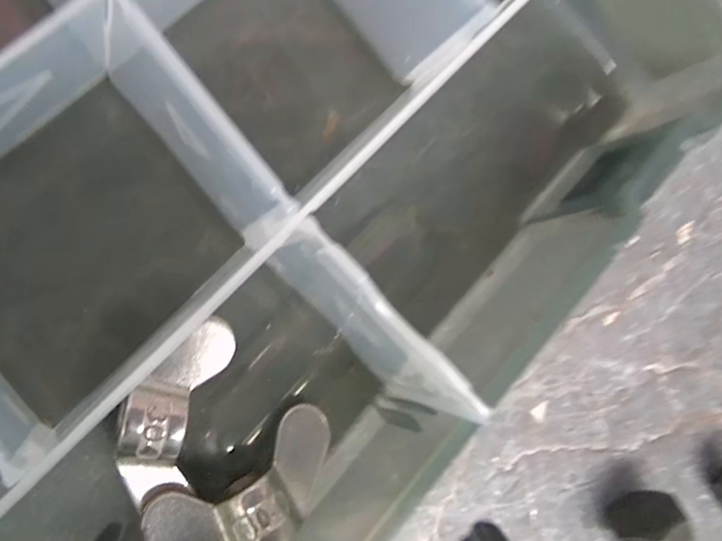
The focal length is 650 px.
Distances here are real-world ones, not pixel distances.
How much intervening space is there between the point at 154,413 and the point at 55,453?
4.4 cm

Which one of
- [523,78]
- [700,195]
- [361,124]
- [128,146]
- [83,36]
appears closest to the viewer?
[83,36]

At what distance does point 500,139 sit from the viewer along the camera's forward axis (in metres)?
0.225

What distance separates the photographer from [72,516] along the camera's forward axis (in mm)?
169

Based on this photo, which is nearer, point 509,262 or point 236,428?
point 236,428

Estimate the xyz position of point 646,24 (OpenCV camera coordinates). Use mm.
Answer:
(95, -79, 221)

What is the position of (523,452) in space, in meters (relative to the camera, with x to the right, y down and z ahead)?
(0.051, 0.053, 0.223)

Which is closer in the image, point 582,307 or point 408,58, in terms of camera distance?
point 408,58

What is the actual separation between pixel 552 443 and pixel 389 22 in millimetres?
138

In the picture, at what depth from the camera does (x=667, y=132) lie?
0.645ft

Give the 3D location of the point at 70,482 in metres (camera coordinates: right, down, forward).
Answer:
(-0.077, 0.051, 0.169)

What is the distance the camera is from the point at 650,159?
0.632 ft

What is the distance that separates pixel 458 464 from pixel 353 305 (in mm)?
80

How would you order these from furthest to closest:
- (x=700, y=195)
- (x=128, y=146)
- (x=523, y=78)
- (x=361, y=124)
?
(x=700, y=195), (x=523, y=78), (x=361, y=124), (x=128, y=146)

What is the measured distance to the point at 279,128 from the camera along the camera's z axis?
19.7 centimetres

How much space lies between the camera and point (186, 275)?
183mm

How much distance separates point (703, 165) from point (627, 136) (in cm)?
6.1

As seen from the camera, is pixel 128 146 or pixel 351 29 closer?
pixel 128 146

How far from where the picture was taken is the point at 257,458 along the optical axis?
18.7 centimetres

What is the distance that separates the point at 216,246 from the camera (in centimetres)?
18.7

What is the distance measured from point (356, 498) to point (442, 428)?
28mm

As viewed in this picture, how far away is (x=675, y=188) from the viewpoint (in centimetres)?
25.4

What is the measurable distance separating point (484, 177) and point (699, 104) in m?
0.066
